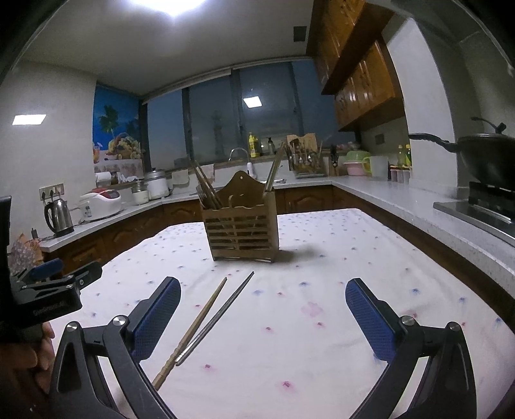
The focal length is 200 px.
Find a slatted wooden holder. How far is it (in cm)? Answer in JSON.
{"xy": [242, 230], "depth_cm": 39.5}
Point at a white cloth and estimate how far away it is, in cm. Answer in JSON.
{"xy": [288, 351], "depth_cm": 17.7}
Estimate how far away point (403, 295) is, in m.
0.21
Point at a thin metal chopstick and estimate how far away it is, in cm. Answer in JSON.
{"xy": [193, 344], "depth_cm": 19.6}
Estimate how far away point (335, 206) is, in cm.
135.9
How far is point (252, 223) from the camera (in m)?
0.39
